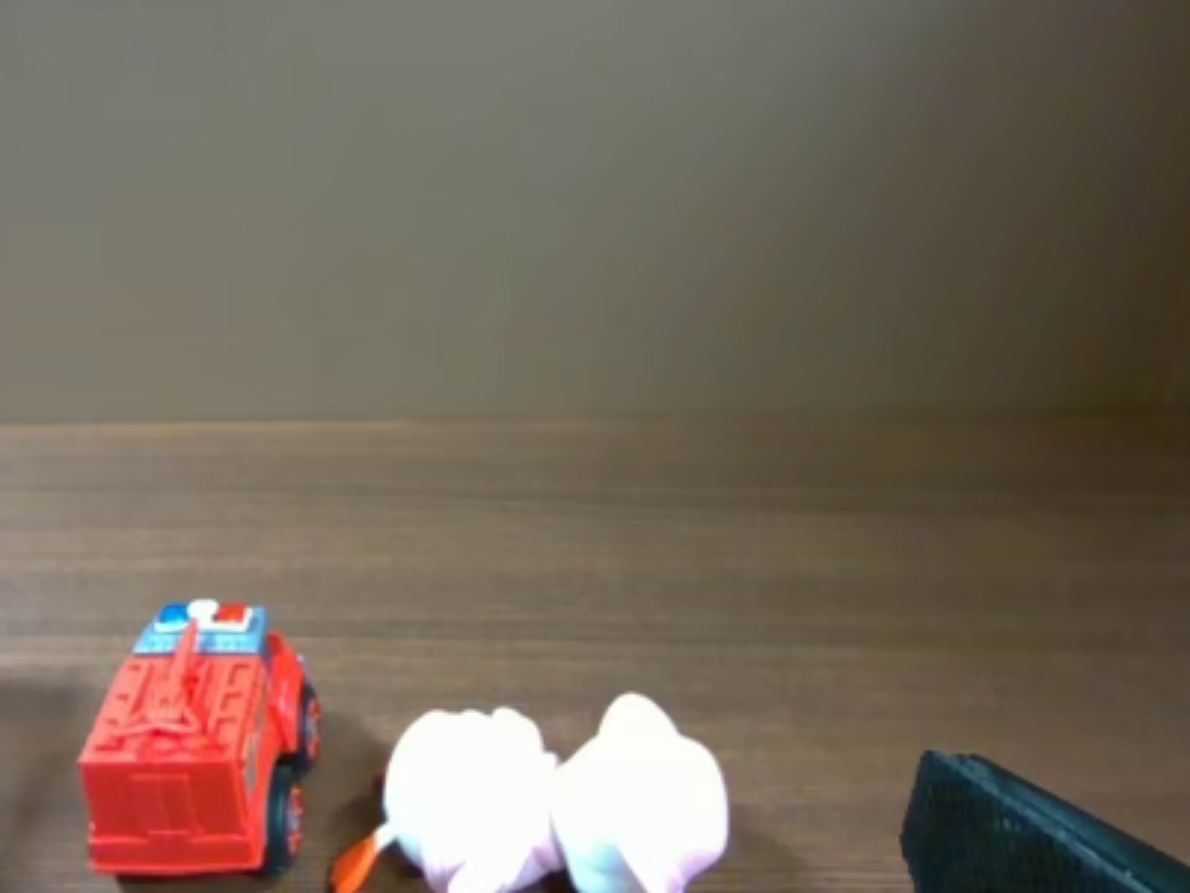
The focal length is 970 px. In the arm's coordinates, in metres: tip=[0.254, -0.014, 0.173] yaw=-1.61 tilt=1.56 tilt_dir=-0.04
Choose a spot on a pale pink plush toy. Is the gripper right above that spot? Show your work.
Pale pink plush toy: pixel (562, 805)
Spot straight below the gripper: below the picture
Error right in the picture ≈ 0.026 m
Error up in the picture ≈ 0.145 m
Picture right, in the arm's axes = (cos(yaw), sin(yaw)) = (cos(-1.61), sin(-1.61)) = (-0.039, -0.999)
Picture up, in the arm's axes = (-sin(yaw), cos(yaw)) = (0.999, -0.039)
Move = error right · picture right + error up · picture up = 0.026 · (-0.039, -0.999) + 0.145 · (0.999, -0.039) = (0.144, -0.032) m
Goal = tip + move = (0.254, -0.014) + (0.144, -0.032) = (0.398, -0.046) m
Distance to move = √(0.144² + (-0.032)²) = 0.148 m
Lined up (within 0.02 m)? 0.148 ≥ 0.02, so no
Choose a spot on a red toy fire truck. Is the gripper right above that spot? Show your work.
Red toy fire truck: pixel (197, 746)
Spot straight below the gripper: below the picture
Error right in the picture ≈ -0.078 m
Error up in the picture ≈ 0.136 m
Picture right, in the arm's axes = (cos(yaw), sin(yaw)) = (cos(-1.61), sin(-1.61)) = (-0.039, -0.999)
Picture up, in the arm's axes = (-sin(yaw), cos(yaw)) = (0.999, -0.039)
Move = error right · picture right + error up · picture up = -0.078 · (-0.039, -0.999) + 0.136 · (0.999, -0.039) = (0.139, 0.073) m
Goal = tip + move = (0.254, -0.014) + (0.139, 0.073) = (0.393, 0.059) m
Distance to move = √(0.139² + 0.073²) = 0.157 m
Lined up (within 0.02 m)? 0.157 ≥ 0.02, so no
